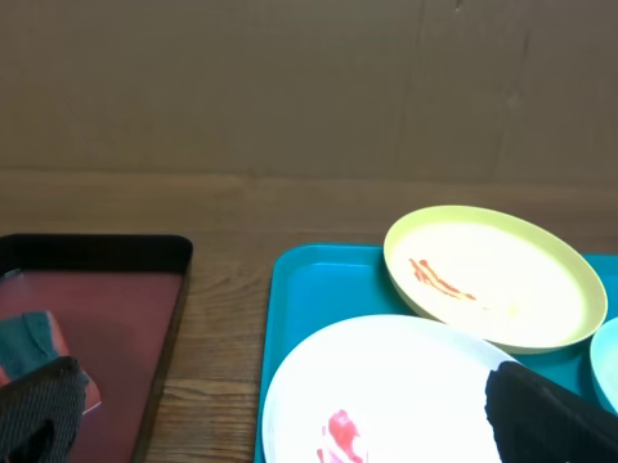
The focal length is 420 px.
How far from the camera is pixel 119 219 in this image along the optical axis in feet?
1.59

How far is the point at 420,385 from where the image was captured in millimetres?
293

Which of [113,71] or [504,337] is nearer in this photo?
[504,337]

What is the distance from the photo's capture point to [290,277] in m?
0.40

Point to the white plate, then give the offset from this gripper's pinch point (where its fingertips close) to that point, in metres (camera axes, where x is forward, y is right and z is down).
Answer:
(390, 385), offset (0.197, 0.062, 0.073)

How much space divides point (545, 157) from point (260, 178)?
0.42 metres

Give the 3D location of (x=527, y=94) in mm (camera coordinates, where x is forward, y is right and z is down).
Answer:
(587, 299, -189)

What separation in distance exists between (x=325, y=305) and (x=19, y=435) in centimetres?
30.3

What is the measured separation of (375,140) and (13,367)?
504mm

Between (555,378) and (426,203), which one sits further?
(426,203)

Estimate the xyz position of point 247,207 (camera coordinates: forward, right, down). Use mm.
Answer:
(527, -78, -30)

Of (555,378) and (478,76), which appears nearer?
(555,378)

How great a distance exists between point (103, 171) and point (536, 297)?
22.59 inches

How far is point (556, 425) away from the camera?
0.07 m

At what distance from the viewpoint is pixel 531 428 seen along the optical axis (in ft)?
0.27

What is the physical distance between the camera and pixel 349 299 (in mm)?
374

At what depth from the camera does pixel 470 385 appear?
0.29 meters

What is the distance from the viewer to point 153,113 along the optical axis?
58.0 cm
